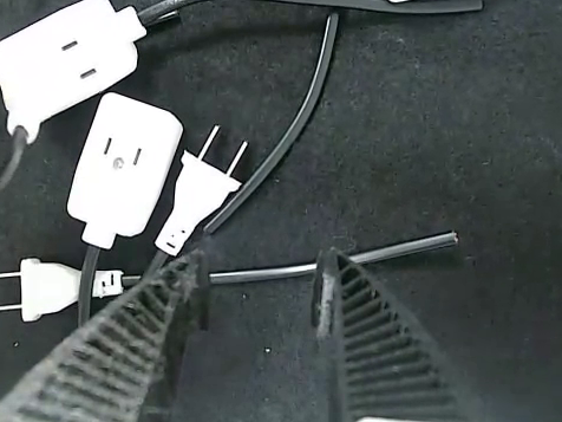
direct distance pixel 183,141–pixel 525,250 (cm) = 13.5
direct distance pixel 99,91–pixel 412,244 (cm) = 13.6
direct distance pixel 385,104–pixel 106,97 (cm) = 10.5
